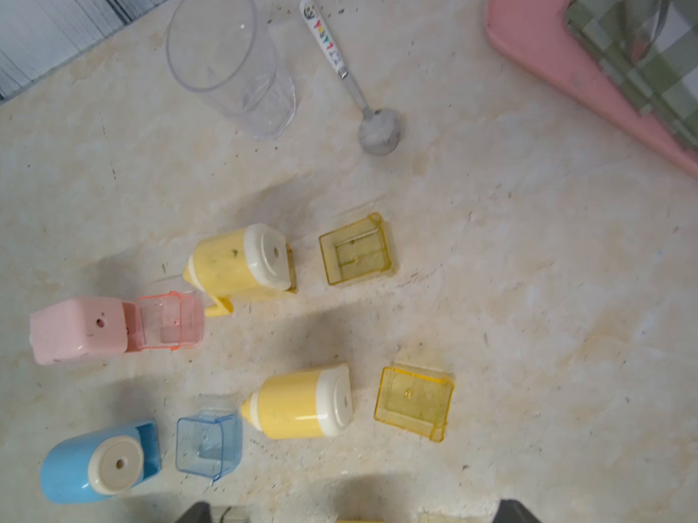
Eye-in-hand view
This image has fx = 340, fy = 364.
The forward offset of the metal spoon at (x=378, y=133) from the gripper's fingertips along the gripper's pointing direction is 27.6 centimeters.
The distance between the camera and the pink serving tray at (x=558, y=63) comes out to 27.6 centimeters.
In the left-right direction, the metal spoon at (x=378, y=133) is displaced from the claw by 1.6 centimeters right.
In the left-right direction, the pink serving tray is displaced from the claw by 16.2 centimeters right.
